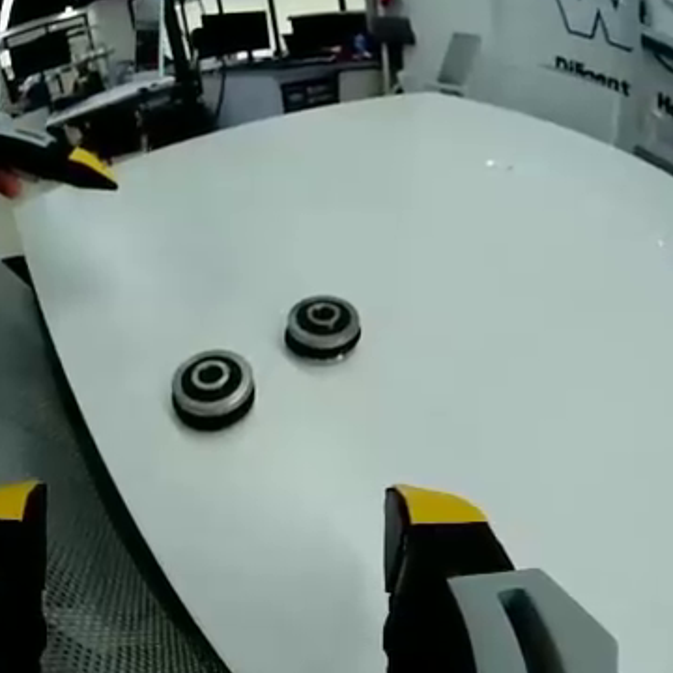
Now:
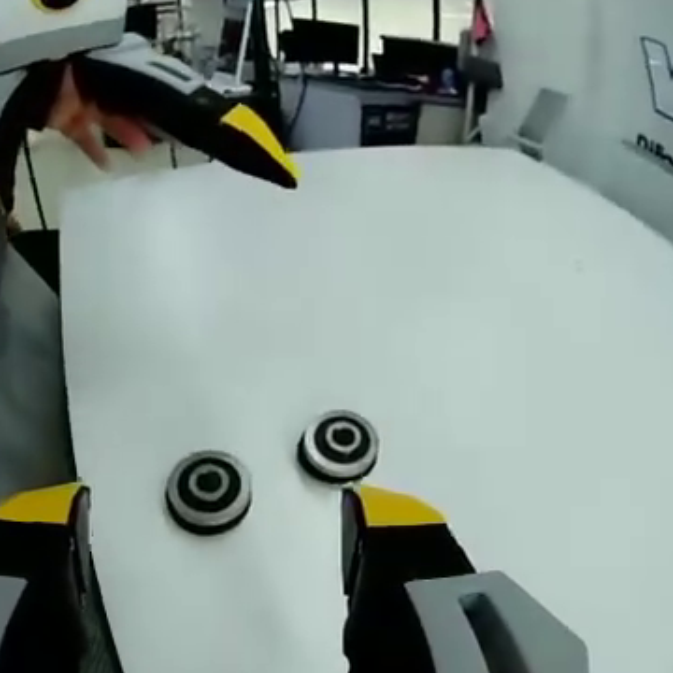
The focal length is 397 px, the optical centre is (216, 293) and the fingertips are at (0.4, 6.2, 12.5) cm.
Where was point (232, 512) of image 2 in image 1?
[238, 398]
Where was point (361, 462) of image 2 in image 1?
[346, 332]
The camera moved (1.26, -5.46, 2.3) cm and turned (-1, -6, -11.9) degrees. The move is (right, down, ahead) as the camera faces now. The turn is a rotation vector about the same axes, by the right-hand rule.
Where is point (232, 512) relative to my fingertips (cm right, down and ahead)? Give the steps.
Same point in image 1: (238, 398)
Lens distortion: too large to triangulate
Depth ≈ 16.7 cm
Right of the camera ≈ 0.8 cm
Down from the camera ≈ 10.3 cm
Offset = (right, down, depth) - fingertips = (0.8, 10.3, 16.7) - (0.4, 6.2, 12.5) = (0.4, 4.1, 4.2) cm
Between the fingers? no
